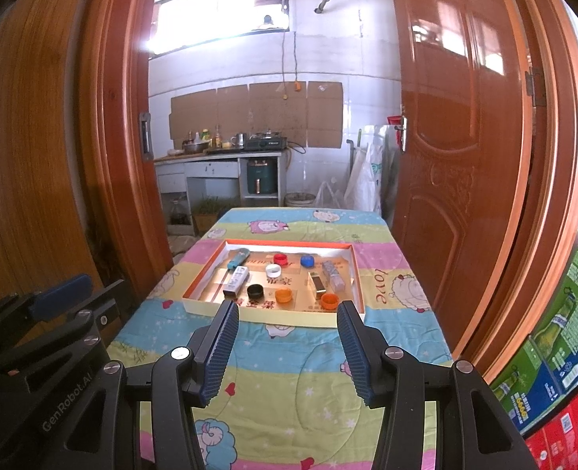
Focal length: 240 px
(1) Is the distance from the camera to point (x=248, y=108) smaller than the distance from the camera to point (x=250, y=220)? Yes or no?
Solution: No.
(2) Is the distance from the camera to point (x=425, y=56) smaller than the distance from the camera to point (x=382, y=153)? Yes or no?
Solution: Yes.
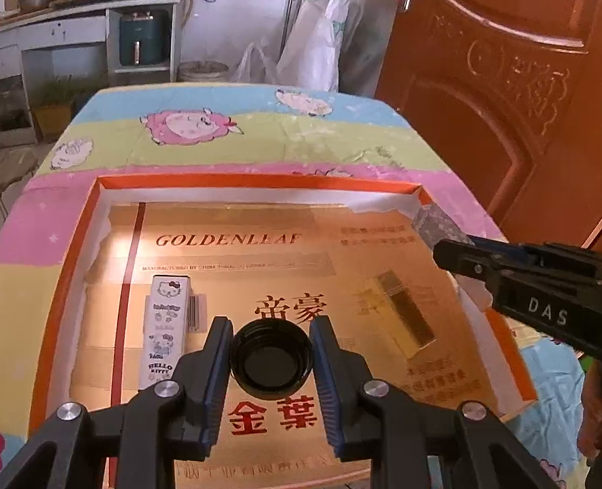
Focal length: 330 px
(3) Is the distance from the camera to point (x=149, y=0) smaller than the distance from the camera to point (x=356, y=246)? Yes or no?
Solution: No.
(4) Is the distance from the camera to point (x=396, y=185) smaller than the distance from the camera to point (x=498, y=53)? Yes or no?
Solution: Yes.
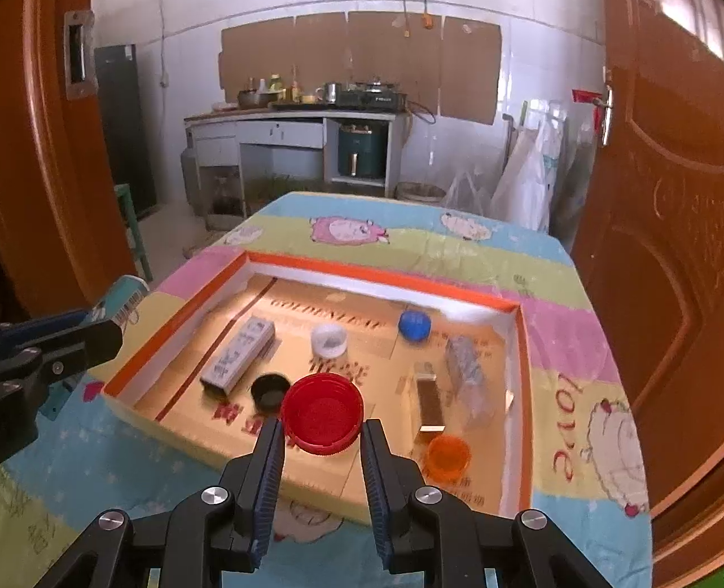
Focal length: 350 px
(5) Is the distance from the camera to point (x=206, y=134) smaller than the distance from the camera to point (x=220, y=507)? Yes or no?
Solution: No.
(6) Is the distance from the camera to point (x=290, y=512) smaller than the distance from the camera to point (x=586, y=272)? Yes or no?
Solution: Yes.
